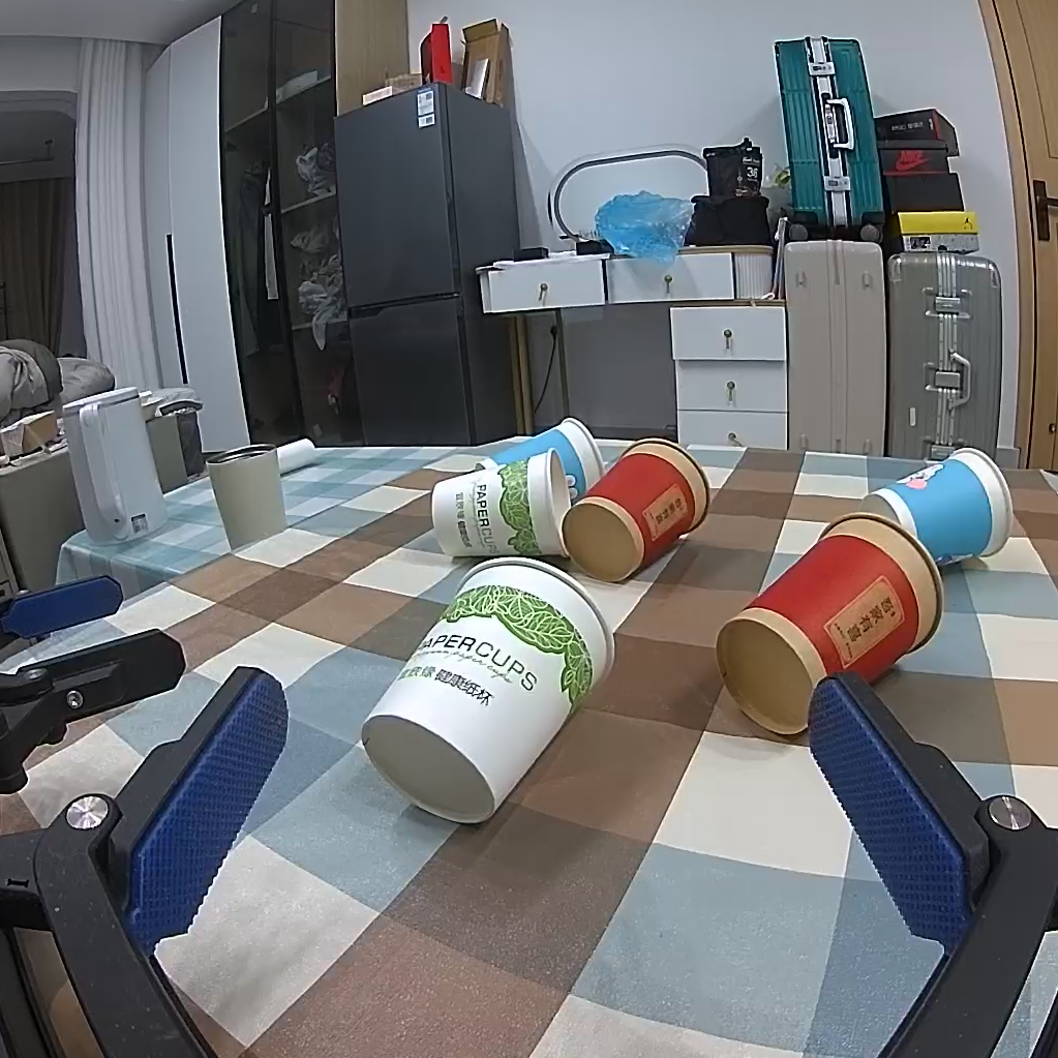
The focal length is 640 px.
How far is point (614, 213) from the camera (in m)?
1.97
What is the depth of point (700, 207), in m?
1.88
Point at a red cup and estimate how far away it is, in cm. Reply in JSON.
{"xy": [647, 499], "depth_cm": 38.2}
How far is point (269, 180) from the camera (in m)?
2.73
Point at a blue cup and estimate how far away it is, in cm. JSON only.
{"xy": [958, 503], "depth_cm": 32.5}
